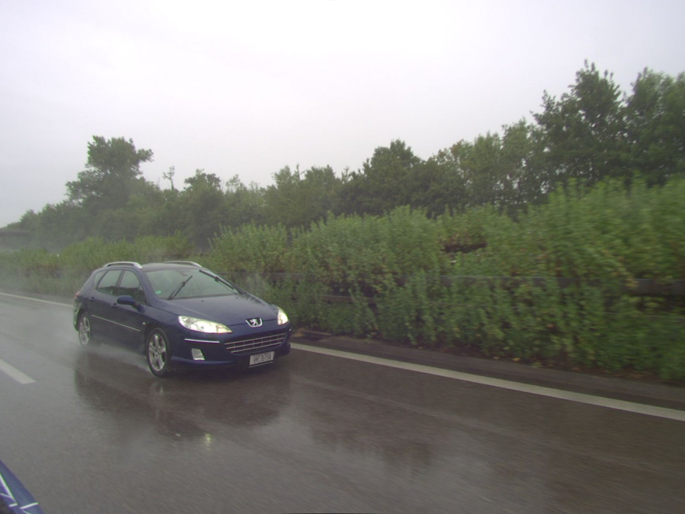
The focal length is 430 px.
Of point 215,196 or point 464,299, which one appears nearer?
point 464,299

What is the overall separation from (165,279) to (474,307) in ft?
18.9

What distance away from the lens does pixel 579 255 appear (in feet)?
17.7

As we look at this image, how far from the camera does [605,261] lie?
5.17m

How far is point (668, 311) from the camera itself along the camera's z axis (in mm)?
5038

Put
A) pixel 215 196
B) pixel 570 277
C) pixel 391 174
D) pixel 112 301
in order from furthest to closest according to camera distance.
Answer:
1. pixel 215 196
2. pixel 391 174
3. pixel 112 301
4. pixel 570 277

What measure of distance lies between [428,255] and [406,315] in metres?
1.15

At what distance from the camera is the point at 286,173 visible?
151ft

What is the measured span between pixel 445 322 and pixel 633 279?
8.45ft

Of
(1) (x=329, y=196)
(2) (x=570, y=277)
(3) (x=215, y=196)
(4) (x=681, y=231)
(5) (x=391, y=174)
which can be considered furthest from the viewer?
(3) (x=215, y=196)

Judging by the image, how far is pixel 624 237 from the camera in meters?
5.49

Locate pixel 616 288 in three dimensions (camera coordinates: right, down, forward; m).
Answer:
(3.38, 0.37, 5.35)

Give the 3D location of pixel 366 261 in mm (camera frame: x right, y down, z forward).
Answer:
(427, 82, 7801)

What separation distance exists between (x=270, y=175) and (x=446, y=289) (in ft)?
126

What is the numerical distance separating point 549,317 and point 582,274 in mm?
682

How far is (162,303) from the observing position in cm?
697

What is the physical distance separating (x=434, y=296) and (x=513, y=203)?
24569 mm

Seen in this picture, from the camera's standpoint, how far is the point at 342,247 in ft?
27.3

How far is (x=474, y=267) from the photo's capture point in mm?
7452

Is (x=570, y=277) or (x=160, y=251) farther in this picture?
(x=160, y=251)

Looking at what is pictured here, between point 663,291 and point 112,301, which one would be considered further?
point 112,301

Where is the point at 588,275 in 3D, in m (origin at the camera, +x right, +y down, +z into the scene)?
(3.16, 0.23, 5.56)

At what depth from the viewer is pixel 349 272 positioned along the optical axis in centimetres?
765
